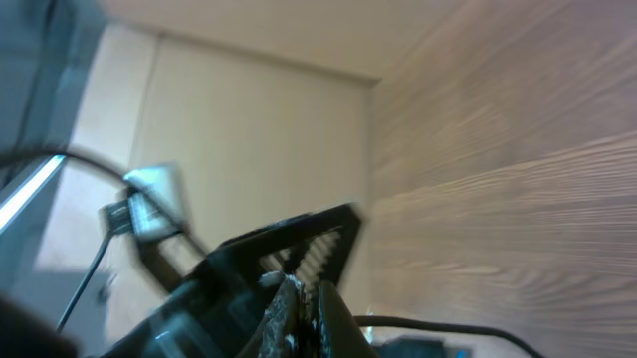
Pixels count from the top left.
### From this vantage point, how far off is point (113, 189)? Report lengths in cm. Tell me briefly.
Point (113, 189) is at a depth of 82.8 centimetres.

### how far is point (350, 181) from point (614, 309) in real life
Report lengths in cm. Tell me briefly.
Point (614, 309) and point (350, 181) are 68.4 centimetres apart.

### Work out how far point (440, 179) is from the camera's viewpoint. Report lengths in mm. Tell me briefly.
From where the picture was taken, point (440, 179) is about 683 millimetres away.

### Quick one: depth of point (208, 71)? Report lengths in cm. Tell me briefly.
From the viewpoint of this photo, point (208, 71) is 93.2 centimetres away.

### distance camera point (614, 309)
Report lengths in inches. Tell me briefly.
From the viewpoint of this photo, point (614, 309) is 14.4 inches away.

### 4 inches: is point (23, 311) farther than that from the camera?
Yes

